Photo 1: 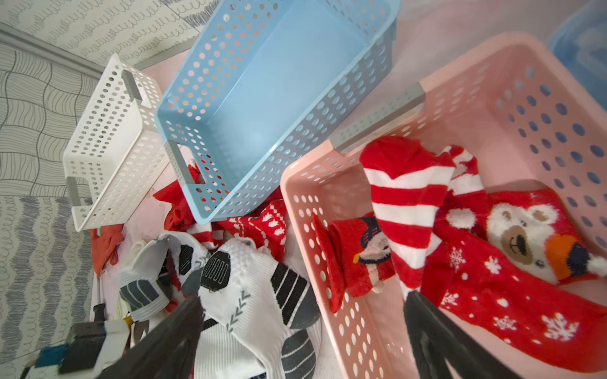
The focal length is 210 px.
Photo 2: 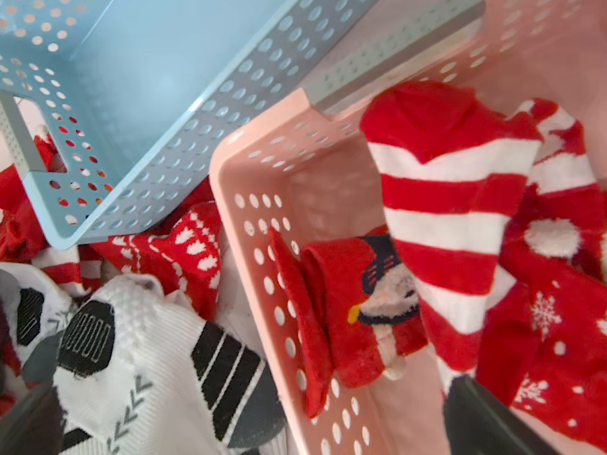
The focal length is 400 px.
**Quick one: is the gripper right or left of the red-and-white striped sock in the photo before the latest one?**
Left.

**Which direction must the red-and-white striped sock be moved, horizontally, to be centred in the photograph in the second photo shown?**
Left.

